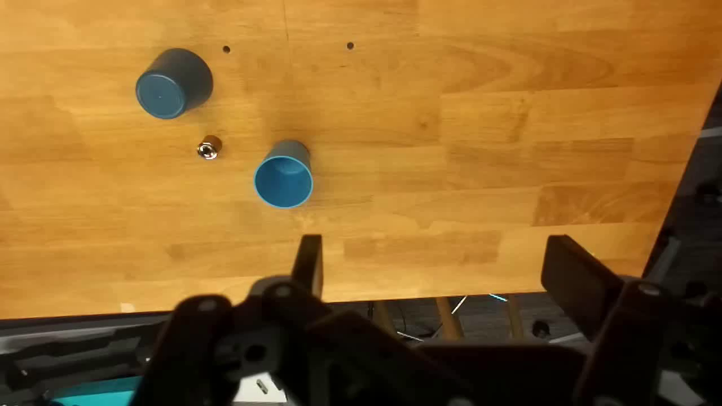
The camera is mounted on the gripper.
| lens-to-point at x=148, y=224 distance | 0.66 m |
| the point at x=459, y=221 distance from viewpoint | 0.68 m |
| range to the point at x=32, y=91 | 0.55 m |
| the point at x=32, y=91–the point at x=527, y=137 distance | 0.69 m |
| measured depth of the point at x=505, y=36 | 0.54 m |
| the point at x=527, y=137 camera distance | 0.61 m |
